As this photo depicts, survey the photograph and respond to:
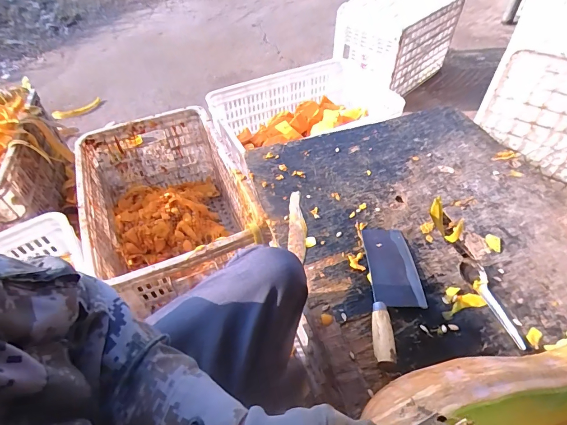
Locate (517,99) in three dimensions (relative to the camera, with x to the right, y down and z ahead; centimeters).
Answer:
(57.7, -27.8, 85.9)

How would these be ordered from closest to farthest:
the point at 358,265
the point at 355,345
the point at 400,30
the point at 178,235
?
the point at 355,345 → the point at 358,265 → the point at 178,235 → the point at 400,30

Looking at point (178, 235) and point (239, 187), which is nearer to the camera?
point (239, 187)

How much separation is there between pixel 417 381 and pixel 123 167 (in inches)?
40.55

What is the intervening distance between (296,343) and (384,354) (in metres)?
0.346

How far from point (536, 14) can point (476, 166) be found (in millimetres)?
502

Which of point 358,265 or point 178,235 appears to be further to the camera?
point 178,235

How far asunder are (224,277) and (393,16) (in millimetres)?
1379

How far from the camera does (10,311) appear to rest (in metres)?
0.268

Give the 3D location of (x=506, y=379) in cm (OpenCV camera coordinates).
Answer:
(24.5, 18.3, 38.2)

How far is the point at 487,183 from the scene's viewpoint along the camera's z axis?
78.7 cm

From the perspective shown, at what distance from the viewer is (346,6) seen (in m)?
1.410

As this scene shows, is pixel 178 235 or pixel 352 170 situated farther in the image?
pixel 178 235

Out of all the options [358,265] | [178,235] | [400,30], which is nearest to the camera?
[358,265]

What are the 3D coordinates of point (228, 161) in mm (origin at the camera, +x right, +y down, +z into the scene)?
(-140, -129, 882)

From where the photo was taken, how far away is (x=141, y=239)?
97.9 cm

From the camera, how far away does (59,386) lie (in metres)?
0.273

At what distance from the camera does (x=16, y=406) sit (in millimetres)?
261

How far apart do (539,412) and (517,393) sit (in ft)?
0.084

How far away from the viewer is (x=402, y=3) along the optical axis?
4.728 feet

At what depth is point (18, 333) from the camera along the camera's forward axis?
27.0 cm

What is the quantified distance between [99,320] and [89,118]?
1.633 meters

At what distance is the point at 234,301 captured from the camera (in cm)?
44.4
